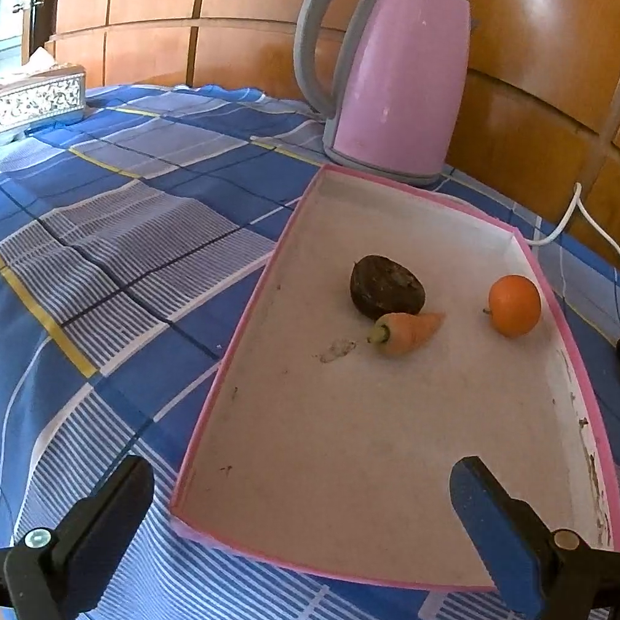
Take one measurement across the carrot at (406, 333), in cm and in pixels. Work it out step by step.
Real size ≈ 2.0 cm
Edges: (406, 313), (406, 353)
Size in the image = 353 - 313 = 40 px
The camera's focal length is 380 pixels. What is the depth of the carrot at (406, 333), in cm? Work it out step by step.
Depth = focal length · real size / size in the image = 380 · 2.0 / 40 = 19.0 cm
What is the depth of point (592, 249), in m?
0.416
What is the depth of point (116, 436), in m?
0.142
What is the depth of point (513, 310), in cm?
20.8
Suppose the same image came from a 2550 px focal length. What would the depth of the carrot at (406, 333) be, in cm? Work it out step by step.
Depth = focal length · real size / size in the image = 2550 · 2.0 / 40 = 127.5 cm
